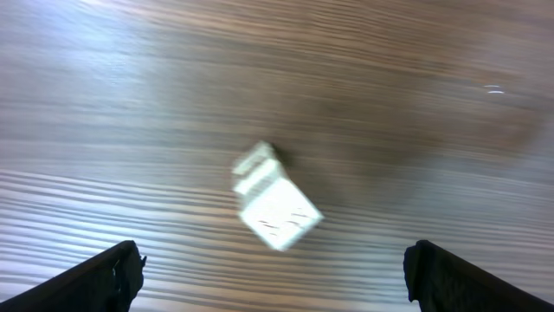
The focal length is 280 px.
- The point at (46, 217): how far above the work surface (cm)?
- 0.0 cm
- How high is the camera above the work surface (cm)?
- 22.4 cm
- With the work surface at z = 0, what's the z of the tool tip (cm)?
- 13.9 cm
